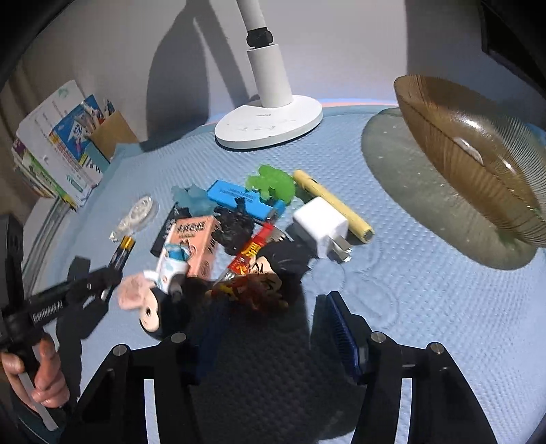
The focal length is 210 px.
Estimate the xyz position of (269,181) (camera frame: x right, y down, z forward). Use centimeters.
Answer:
(-0.4, -4.8, 16.8)

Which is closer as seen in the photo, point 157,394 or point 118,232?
point 157,394

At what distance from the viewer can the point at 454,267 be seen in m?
0.114

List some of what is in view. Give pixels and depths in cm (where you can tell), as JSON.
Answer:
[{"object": "yellow pen", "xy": [331, 198], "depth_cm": 14.5}, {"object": "amber bowl", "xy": [477, 164]}, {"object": "orange box", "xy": [194, 239], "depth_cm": 15.7}, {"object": "white charger", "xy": [320, 225], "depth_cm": 13.0}]

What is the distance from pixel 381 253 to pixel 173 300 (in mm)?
146

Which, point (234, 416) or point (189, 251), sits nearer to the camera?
point (234, 416)

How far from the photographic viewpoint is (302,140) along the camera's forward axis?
0.746 ft

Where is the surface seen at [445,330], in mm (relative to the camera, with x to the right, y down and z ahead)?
(113, 59, 96)

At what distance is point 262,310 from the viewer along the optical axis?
0.435 feet

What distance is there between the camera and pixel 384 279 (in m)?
0.127

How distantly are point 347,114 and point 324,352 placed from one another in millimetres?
281

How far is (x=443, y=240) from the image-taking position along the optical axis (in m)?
0.127

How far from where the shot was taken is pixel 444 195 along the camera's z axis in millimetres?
146

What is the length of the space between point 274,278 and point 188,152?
10.01 inches

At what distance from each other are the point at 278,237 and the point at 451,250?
5.42 inches

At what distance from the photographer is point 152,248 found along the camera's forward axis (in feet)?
0.580

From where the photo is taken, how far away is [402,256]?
0.432 feet

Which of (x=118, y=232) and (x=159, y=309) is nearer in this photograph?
(x=159, y=309)
